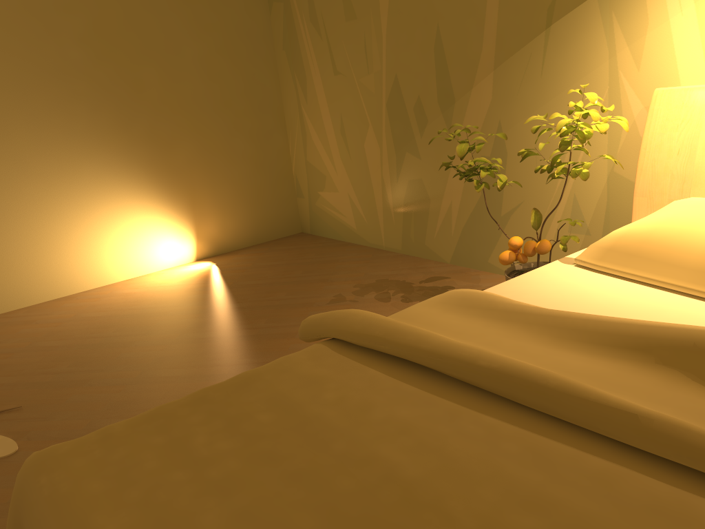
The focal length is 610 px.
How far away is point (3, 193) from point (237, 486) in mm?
3220

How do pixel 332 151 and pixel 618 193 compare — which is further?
pixel 332 151

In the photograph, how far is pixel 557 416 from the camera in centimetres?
107

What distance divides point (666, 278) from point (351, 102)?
2553mm

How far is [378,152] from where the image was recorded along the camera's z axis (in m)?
3.77

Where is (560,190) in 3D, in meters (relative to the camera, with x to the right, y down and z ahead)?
(0.95, -0.34, 2.78)

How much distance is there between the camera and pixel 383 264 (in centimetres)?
366

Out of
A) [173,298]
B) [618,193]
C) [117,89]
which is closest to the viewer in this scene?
[618,193]

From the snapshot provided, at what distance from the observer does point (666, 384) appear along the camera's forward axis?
1.16 m

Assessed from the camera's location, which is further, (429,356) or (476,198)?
(476,198)

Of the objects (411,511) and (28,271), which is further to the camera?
(28,271)

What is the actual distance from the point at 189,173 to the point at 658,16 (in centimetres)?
297

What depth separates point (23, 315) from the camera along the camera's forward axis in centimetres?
354

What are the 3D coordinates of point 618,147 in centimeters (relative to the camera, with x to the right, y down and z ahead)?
(109, -48, 250)

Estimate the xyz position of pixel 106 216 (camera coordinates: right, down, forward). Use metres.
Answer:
(-1.57, -0.31, 3.90)

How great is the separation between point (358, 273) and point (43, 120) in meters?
2.06

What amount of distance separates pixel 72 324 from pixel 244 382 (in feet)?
7.47

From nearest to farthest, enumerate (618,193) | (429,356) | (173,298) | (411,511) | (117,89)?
(411,511) < (429,356) < (618,193) < (173,298) < (117,89)

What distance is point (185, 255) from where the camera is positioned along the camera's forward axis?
4.25 meters

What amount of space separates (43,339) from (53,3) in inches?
76.6

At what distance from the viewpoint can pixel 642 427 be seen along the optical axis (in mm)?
946

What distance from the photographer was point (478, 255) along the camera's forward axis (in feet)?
10.8

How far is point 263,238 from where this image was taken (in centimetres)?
459
